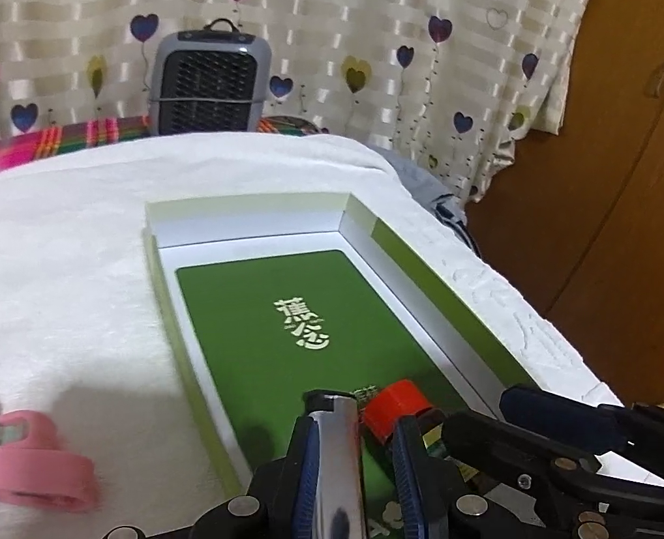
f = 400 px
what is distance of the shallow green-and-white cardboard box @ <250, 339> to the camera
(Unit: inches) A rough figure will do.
8
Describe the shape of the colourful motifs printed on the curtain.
They are heart-shaped, like little balloons on strings.
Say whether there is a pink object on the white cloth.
Yes, there is.
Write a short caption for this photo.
A black gripper holds a silvery cylindrical object over a shallow open box on a white cloth-covered surface.
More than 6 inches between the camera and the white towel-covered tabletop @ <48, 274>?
yep
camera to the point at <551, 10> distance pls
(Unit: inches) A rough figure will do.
26
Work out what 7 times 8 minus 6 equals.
It equals 50.
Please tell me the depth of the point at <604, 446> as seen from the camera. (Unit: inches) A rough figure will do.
5
